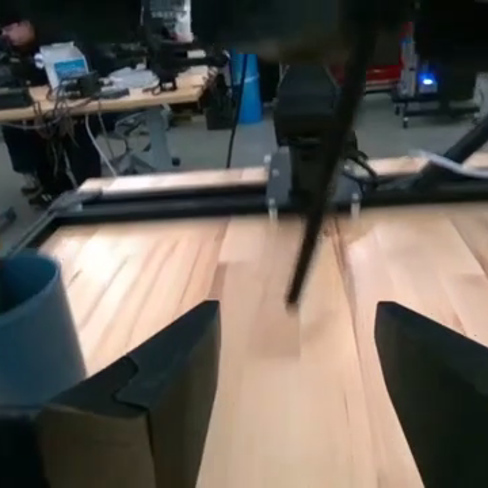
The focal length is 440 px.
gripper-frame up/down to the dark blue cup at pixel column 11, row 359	9.1 cm down
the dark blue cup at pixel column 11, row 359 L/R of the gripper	left
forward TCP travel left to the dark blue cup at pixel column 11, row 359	11.7 cm
